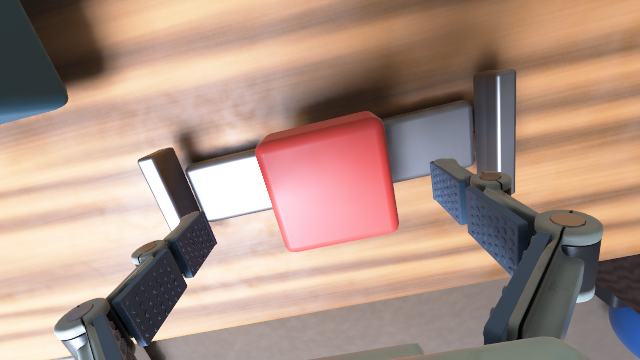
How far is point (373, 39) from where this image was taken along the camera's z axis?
236 mm

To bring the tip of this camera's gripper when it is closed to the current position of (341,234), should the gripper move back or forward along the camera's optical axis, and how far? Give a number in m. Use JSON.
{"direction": "forward", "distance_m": 0.035}

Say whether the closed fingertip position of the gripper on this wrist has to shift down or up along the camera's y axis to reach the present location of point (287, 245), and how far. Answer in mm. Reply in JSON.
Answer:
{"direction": "down", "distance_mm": 35}

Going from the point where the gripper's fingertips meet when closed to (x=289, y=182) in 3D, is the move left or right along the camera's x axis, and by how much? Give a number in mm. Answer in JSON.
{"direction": "left", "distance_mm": 19}

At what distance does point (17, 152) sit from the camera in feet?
0.89

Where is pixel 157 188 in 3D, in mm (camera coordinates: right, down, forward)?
(-134, 7, 228)

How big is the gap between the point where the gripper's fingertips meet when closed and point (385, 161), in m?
0.06

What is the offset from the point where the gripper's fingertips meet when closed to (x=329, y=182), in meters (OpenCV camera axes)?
(0.008, -0.013, 0.021)

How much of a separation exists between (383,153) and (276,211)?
0.09m

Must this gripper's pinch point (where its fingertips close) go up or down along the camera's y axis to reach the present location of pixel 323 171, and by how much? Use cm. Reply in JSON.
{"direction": "up", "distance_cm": 2.1}

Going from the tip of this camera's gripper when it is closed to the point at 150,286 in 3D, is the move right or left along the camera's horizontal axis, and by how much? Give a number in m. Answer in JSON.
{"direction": "left", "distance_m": 0.071}

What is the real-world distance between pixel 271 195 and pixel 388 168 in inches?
3.29

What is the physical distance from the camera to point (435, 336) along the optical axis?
142.1cm

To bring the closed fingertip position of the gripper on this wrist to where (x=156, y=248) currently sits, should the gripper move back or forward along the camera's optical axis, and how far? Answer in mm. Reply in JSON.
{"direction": "back", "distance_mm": 35}

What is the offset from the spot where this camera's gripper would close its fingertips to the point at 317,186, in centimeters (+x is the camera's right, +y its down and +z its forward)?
(0.0, -1.0, 2.2)

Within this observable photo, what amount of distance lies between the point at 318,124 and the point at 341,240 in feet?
0.29

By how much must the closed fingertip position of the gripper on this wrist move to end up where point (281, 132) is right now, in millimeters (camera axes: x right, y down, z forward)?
(-27, -51, 38)

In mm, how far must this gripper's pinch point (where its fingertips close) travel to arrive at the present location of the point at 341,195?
29

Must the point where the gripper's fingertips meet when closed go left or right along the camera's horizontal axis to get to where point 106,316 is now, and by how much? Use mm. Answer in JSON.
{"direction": "left", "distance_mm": 77}

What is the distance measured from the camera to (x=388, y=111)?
25.7cm
